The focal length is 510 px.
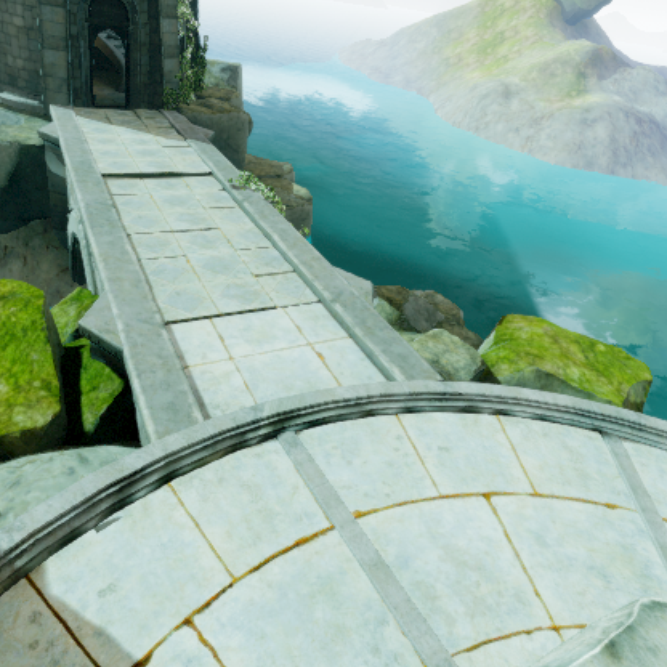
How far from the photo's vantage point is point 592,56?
46.5 m

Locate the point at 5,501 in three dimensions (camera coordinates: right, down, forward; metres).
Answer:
(-3.61, 1.82, 5.50)

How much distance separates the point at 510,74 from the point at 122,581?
54255mm

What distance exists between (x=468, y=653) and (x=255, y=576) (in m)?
1.97

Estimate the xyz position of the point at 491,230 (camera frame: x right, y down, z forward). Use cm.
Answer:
(1104, -754, 3720)

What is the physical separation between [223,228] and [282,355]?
4164mm

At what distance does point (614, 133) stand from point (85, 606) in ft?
157

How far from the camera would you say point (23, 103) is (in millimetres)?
15174

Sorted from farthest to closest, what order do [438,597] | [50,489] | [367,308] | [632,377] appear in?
[632,377], [367,308], [50,489], [438,597]

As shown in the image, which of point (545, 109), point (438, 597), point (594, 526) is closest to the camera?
point (438, 597)

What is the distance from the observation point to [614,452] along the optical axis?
740cm

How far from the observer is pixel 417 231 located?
39.0 meters

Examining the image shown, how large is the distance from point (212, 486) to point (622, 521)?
186 inches

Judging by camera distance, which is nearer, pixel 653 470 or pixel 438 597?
pixel 438 597

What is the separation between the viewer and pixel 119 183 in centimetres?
1154

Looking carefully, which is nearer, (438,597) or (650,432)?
(438,597)

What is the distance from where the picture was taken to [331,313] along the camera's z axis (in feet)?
29.3

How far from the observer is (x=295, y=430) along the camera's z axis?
6481mm

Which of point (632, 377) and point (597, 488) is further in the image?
point (632, 377)

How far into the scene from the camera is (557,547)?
604 centimetres

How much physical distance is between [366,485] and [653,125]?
48889 mm

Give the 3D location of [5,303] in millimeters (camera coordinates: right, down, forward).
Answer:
(-4966, -458, 7287)

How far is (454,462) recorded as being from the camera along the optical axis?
669 centimetres
